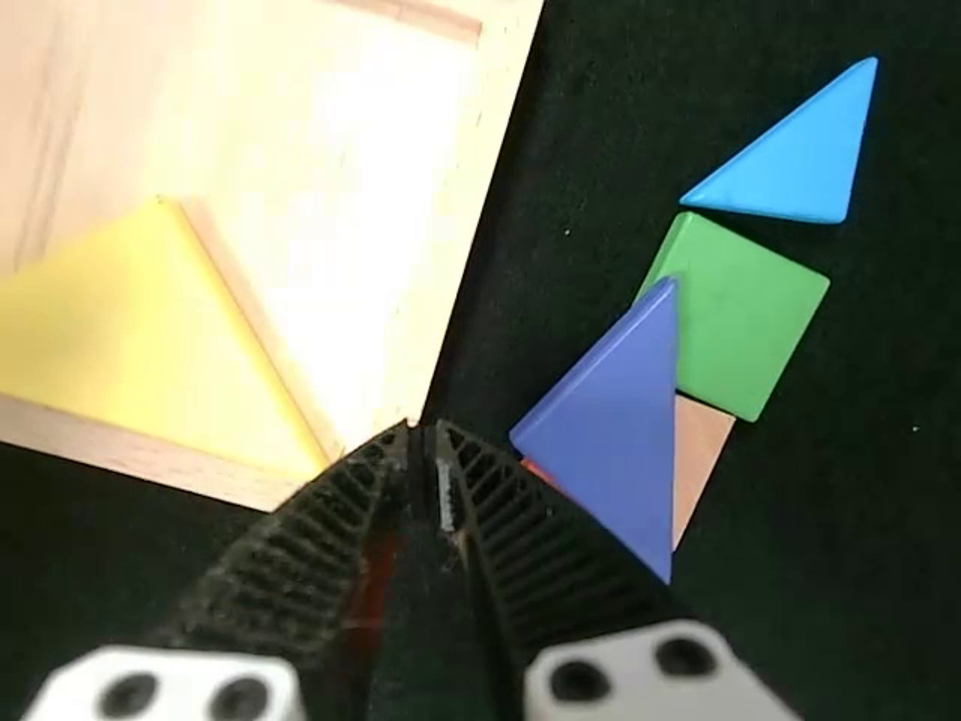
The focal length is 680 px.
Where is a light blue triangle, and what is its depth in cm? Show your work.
Pixel: (789, 150)
Edges: (774, 124), (845, 216)
Span in pixels = √((845 - 774)² + (216 - 124)²) = 116 px
Physical span ≈ 2.5 cm
Depth = focal length · physical span / span in pixels = 680 · 2.5 / 116 = 14.7 cm
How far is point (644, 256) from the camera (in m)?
0.154
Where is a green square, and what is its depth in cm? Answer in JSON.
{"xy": [738, 311], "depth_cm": 15.2}
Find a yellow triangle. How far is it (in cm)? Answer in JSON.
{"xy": [135, 329], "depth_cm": 15.0}
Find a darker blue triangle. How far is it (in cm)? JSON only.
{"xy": [610, 427], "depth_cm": 15.1}
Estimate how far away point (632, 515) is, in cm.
15.5
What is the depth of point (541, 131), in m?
0.149
